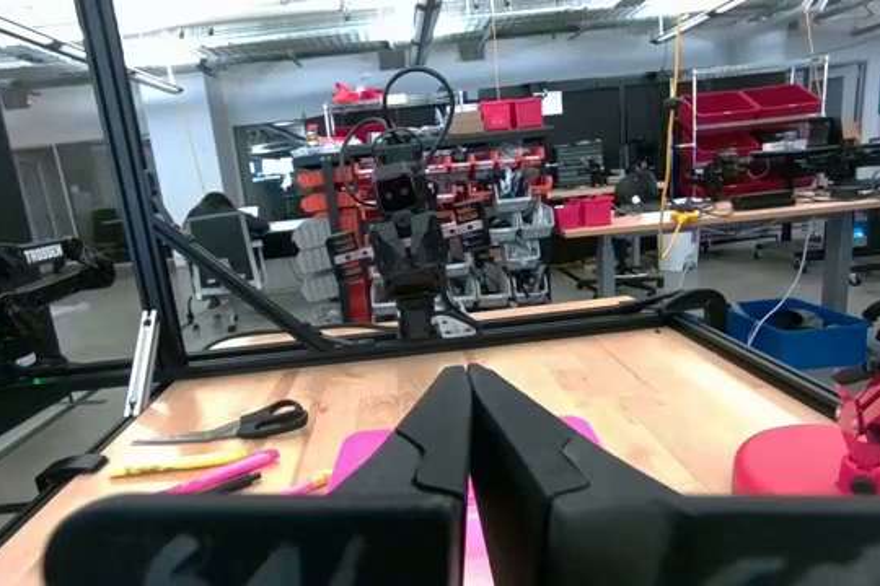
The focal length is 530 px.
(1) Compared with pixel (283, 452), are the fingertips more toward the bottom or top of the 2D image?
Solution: top
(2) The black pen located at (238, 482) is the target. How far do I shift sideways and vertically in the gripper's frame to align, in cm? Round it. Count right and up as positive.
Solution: -17, -26
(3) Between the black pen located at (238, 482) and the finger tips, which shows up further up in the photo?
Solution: the finger tips
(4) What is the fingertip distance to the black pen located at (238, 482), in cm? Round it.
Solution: 42
